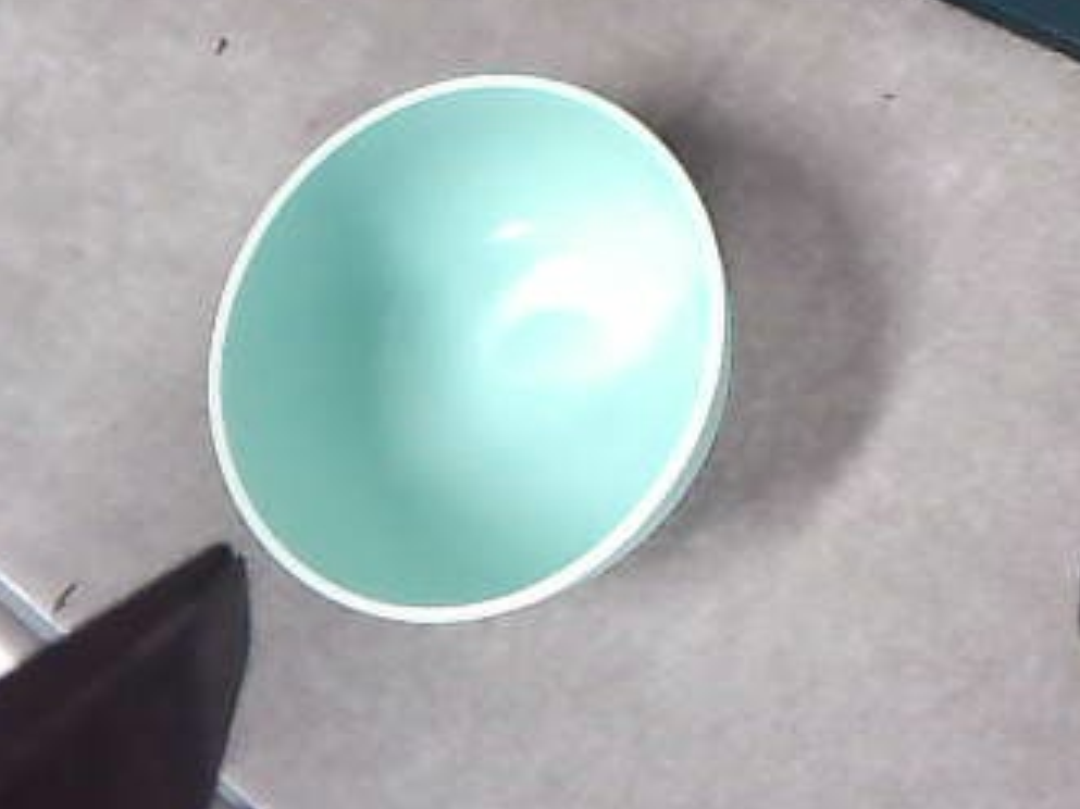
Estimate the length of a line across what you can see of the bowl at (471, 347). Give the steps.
True size ≈ 11.8 cm
Edges: (468, 79), (468, 621)
Apparent size = 621 - 79 = 542 px
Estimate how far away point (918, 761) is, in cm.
31.1
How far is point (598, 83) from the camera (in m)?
0.387
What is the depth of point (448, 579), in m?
0.312
